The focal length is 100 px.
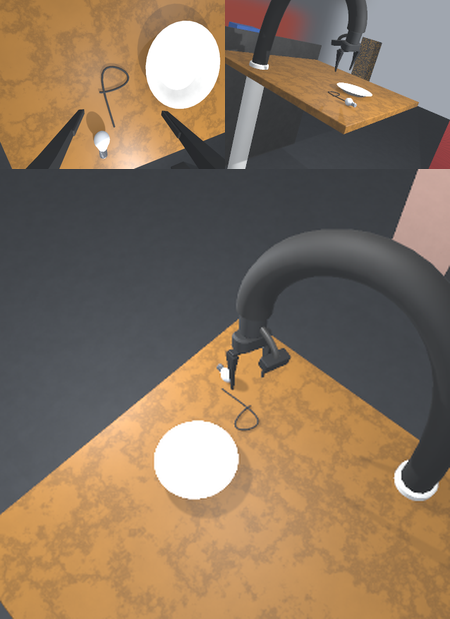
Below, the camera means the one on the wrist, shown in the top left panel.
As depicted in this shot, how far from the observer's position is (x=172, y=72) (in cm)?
24.1

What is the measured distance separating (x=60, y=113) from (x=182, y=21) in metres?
0.310

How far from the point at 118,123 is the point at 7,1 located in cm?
30.2

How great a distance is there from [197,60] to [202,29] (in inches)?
2.65

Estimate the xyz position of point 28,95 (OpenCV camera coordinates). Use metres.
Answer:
(-0.158, 0.021, 0.191)

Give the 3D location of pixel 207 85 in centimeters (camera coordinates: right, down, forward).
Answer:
(22.7, 0.3, 24.9)

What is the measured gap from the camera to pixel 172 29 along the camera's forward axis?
0.697 feet

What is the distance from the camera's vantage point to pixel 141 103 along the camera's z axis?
0.239 metres

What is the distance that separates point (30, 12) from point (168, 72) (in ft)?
0.968

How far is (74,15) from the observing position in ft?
0.623

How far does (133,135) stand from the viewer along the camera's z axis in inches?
9.65

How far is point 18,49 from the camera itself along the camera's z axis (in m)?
0.179

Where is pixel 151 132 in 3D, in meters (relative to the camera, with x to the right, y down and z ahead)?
(0.096, 0.118, 0.254)

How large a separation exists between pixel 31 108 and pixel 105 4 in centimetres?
24.7

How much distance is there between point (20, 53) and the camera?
0.181m

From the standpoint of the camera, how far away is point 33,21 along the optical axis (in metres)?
0.179

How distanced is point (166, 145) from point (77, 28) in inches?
13.50

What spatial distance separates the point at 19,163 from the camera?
20.2 cm
